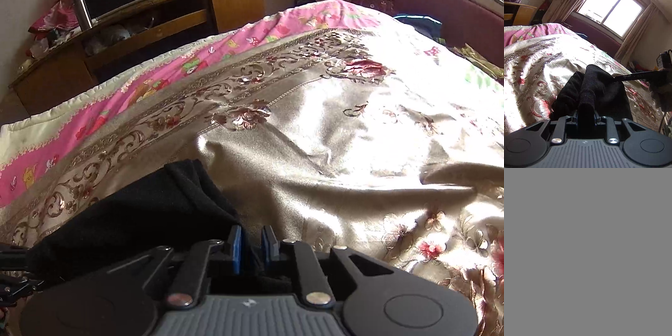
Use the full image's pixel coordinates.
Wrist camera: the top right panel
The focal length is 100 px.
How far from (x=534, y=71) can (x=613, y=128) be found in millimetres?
226

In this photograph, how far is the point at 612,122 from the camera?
82mm

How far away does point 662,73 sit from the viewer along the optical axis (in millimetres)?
204

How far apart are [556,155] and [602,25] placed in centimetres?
237.2

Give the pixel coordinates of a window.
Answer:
[611, 11]

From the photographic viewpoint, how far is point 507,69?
0.545ft

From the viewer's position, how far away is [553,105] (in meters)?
0.177

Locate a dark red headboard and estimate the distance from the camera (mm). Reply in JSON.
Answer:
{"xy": [596, 33], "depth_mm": 1909}

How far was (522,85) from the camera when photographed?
17.1cm

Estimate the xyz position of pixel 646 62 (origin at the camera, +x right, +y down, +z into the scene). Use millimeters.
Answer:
(1440, -541, 2017)

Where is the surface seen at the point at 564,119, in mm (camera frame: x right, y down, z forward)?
(-24, 35, 88)

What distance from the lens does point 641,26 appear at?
5.547 ft

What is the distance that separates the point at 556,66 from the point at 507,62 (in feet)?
0.488

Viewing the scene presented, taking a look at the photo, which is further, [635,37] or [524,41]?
[635,37]

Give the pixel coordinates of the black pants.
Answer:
(594, 88)

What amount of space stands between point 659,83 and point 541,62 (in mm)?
351

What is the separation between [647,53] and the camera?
1.940m

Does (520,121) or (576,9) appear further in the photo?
(576,9)

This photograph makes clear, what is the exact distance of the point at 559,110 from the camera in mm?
157

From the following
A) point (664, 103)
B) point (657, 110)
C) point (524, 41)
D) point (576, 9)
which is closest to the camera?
point (664, 103)
